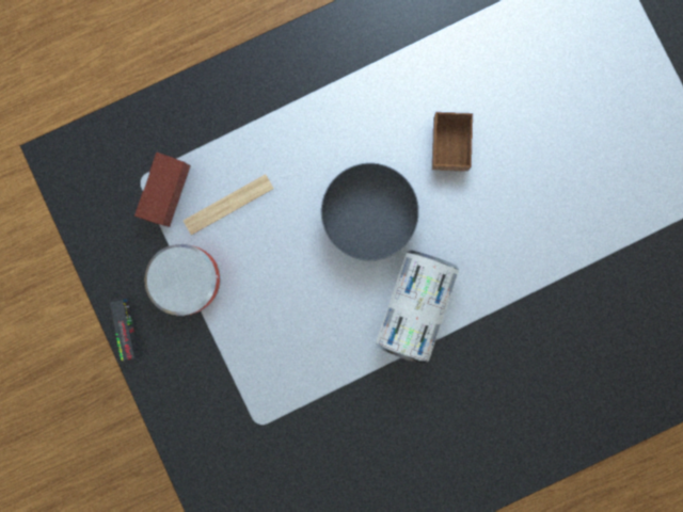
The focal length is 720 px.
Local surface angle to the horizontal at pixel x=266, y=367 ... 0 deg
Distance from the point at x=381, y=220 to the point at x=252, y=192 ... 16.3 cm
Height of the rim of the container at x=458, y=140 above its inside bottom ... 3.0 cm
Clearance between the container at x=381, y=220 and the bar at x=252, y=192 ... 6.7 cm
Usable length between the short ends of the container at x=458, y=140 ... 6.1 cm
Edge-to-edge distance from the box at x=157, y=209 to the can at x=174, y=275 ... 2.6 cm
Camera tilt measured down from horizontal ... 86 deg
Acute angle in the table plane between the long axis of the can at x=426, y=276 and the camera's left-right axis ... 71 deg
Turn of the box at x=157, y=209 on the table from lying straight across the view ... 72 deg
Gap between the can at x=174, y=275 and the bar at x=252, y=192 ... 1.3 cm
